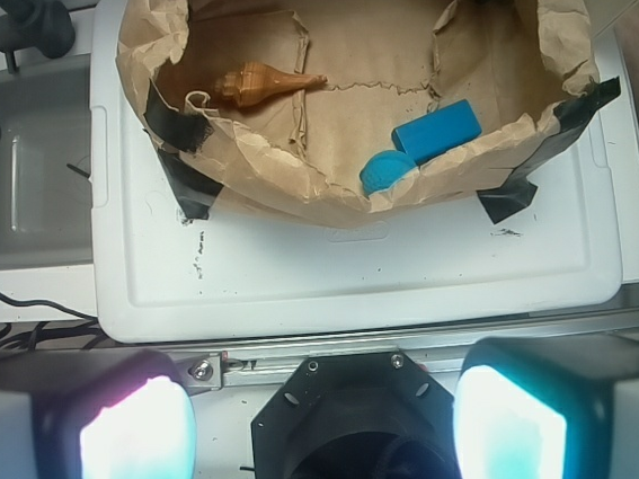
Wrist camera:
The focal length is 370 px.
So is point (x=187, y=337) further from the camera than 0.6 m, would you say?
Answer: no
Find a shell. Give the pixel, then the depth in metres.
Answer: (x=262, y=82), 0.267 m
